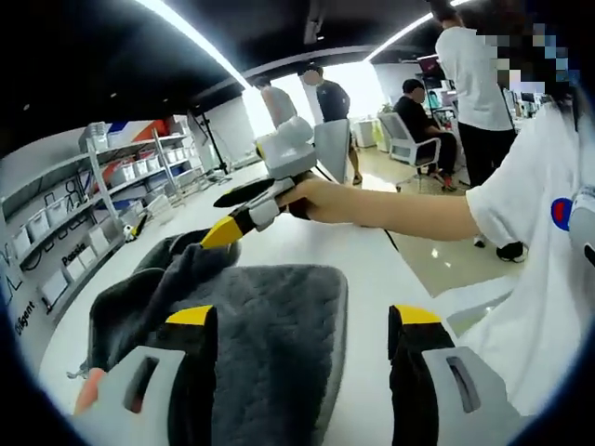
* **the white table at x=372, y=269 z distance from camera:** 8.2 inches
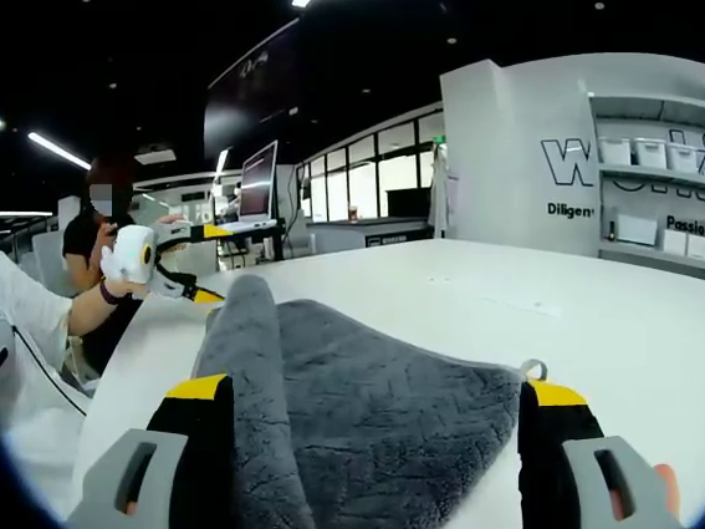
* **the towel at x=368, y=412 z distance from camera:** 6.4 inches
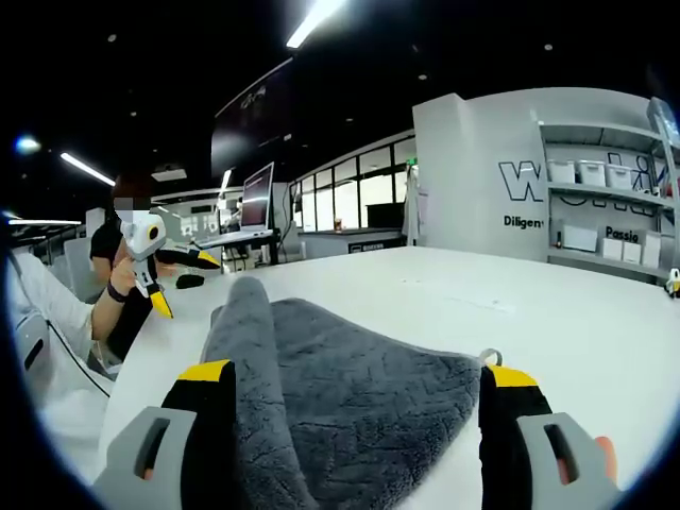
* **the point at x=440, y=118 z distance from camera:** 89.4 inches
